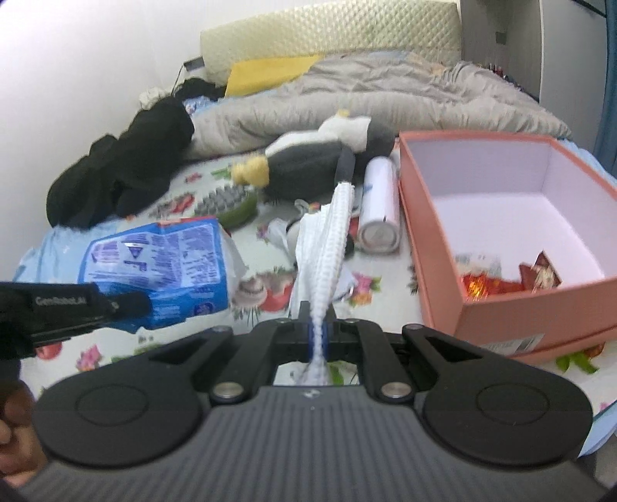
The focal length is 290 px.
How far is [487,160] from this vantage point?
41.6cm

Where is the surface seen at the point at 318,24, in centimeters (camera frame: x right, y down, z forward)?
(3.6, -141.9, 151.2)

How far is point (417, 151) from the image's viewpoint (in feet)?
1.398

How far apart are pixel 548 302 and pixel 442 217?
0.940ft

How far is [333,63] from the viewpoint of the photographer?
3.455 ft

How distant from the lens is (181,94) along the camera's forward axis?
166.4cm

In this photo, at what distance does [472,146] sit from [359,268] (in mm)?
284

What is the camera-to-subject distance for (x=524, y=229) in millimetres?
367

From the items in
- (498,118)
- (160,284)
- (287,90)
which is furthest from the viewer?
(287,90)

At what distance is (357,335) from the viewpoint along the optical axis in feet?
0.300

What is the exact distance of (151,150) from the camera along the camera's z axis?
2.033 ft

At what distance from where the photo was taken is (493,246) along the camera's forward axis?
0.354 metres

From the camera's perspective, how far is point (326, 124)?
1.712 feet

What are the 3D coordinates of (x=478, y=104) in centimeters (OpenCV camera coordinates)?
(48.2, -39.1, 66.8)

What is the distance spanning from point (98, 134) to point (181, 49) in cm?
94.5

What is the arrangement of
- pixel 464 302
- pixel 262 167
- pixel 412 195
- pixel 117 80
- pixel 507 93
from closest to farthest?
pixel 464 302, pixel 412 195, pixel 262 167, pixel 507 93, pixel 117 80

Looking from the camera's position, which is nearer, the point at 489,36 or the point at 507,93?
the point at 507,93

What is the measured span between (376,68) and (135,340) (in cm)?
111.9

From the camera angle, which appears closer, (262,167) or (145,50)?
(262,167)

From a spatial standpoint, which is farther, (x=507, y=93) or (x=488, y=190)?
(x=507, y=93)

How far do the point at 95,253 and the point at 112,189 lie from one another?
1.679 ft

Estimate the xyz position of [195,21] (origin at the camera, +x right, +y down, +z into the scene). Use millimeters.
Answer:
(-874, -1611, 1532)

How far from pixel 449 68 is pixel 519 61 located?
990mm
